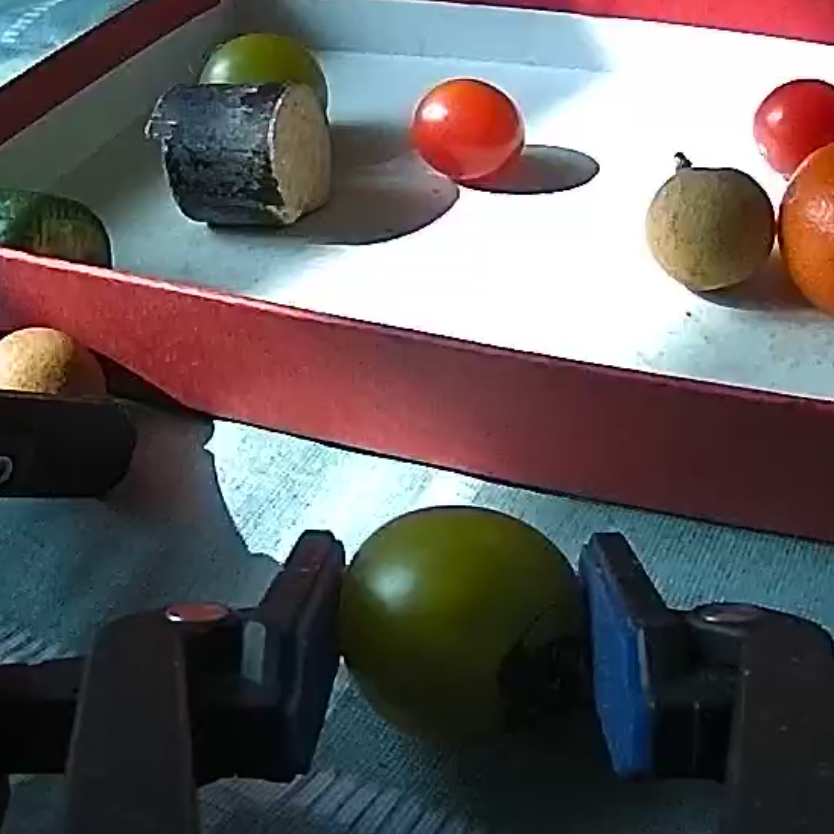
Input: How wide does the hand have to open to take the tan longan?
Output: around 2.9 cm
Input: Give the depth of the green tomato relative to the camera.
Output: around 12.6 cm
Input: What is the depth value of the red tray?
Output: around 17.2 cm
